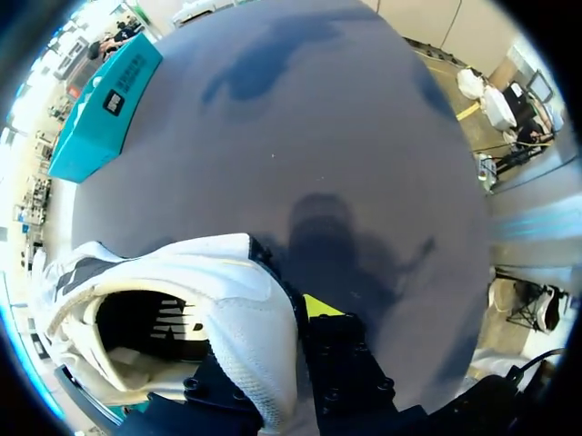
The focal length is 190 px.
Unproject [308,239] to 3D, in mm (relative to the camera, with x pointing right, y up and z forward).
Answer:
(20, -18, 202)

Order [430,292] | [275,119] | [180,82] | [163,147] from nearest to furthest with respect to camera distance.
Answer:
[430,292] → [275,119] → [163,147] → [180,82]

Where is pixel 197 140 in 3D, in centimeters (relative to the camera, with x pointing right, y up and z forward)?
(-13.3, 11.9, 23.8)

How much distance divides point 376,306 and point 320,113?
242mm

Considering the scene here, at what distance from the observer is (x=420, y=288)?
0.177m

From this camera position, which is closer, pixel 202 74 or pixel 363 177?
pixel 363 177

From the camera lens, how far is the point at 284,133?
220 millimetres

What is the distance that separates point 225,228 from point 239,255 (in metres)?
0.111

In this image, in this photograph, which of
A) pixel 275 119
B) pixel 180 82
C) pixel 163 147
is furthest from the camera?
pixel 180 82

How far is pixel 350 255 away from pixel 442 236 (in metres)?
0.124

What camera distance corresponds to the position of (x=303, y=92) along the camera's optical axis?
22.6cm

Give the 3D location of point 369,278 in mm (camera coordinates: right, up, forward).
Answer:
(86, -60, 188)

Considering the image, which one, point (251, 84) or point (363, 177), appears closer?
point (363, 177)

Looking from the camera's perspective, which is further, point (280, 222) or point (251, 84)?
point (251, 84)

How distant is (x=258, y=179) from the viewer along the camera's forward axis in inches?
8.54

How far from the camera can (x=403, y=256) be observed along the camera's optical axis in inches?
7.30

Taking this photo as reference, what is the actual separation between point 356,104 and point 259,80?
0.153 metres

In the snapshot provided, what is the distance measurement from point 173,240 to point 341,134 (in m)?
0.255

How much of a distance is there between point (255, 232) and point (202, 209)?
0.255ft

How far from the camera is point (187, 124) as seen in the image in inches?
9.68

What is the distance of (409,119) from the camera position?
201 millimetres

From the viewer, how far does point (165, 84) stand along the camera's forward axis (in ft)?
0.921

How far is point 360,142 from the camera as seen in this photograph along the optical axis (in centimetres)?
20.7
